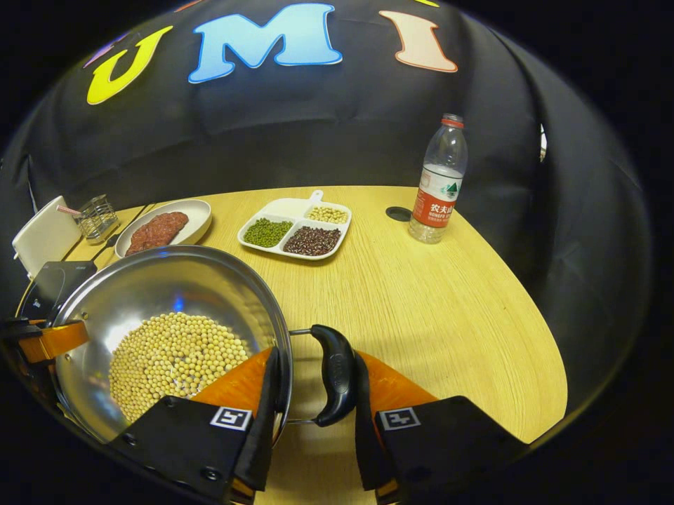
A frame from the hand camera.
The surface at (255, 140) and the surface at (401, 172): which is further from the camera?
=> the surface at (401, 172)
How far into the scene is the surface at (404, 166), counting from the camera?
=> 51.9 cm
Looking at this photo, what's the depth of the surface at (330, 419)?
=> 8.5 cm
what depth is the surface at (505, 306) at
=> 24.0 cm
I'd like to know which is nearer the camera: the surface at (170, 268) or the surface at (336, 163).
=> the surface at (170, 268)
